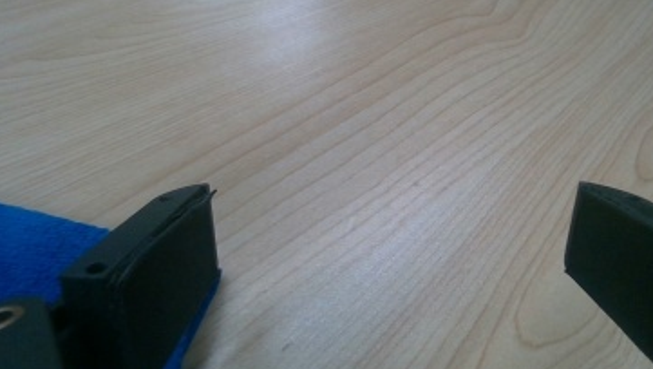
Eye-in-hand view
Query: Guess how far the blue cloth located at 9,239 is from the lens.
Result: 0.127 m
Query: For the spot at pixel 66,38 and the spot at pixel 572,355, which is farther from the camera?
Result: The spot at pixel 66,38
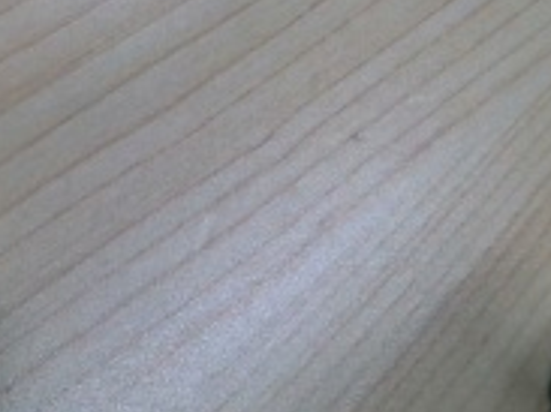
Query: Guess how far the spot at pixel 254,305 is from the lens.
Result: 0.103 m
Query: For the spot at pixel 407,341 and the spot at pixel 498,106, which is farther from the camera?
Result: The spot at pixel 498,106
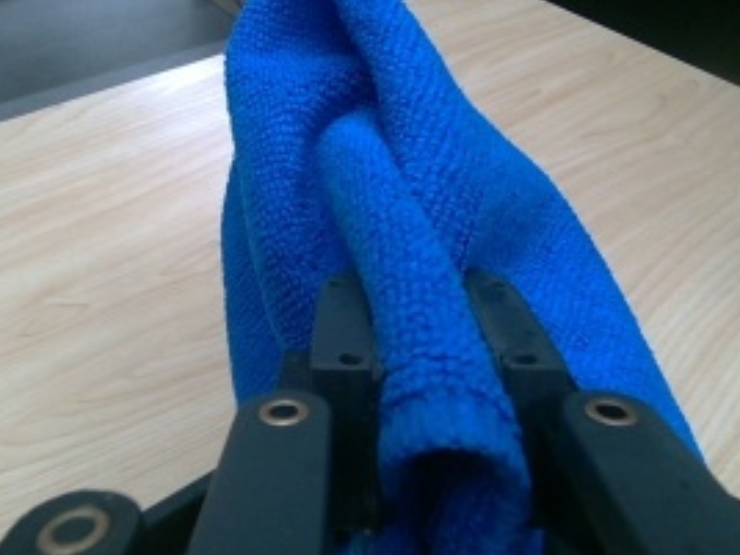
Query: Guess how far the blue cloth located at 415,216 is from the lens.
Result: 0.099 m
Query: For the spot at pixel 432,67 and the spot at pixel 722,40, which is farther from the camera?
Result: The spot at pixel 722,40
